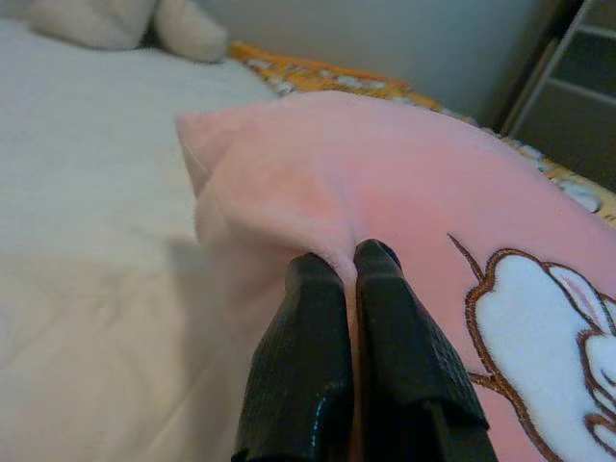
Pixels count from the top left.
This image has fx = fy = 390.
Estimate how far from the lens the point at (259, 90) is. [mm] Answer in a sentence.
The range from the camera to the point at (259, 90) is 1006 mm.
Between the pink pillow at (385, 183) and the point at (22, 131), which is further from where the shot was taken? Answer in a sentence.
Ranking the point at (22, 131) and the pink pillow at (385, 183) by depth, the farther comes out as the point at (22, 131).
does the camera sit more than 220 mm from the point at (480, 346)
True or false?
False
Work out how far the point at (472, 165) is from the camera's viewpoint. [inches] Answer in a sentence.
The range from the camera to the point at (472, 165) is 7.2 in.
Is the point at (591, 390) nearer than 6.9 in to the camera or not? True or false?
True
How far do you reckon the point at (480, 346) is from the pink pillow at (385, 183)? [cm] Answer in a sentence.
The point at (480, 346) and the pink pillow at (385, 183) are 6.7 cm apart.
